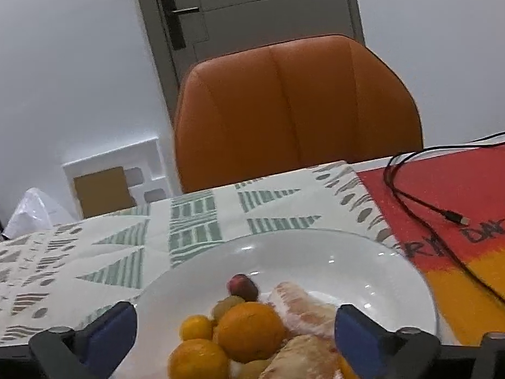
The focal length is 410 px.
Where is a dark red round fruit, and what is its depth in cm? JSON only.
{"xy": [241, 286], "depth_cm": 30.1}
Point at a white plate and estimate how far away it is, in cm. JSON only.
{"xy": [344, 269], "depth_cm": 29.1}
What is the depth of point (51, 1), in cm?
144.0
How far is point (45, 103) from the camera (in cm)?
162.5
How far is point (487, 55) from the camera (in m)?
0.80
